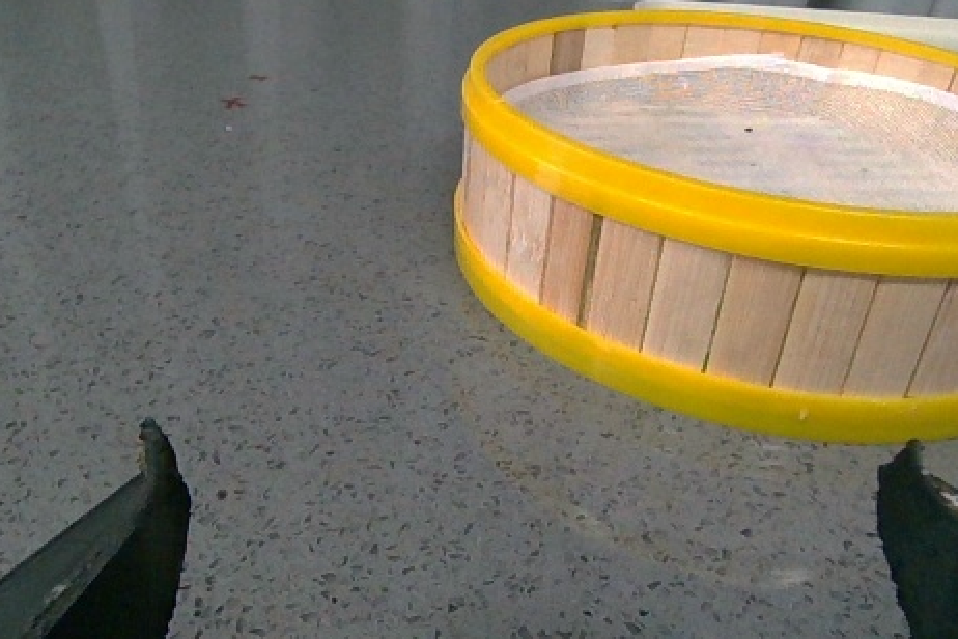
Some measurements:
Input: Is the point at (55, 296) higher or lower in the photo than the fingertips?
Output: Higher.
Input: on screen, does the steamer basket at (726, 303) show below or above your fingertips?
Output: Above.
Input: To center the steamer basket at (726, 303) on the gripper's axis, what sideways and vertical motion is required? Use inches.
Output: Right by 2.5in, down by 1.4in.
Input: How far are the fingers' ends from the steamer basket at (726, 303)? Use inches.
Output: About 5.2in.
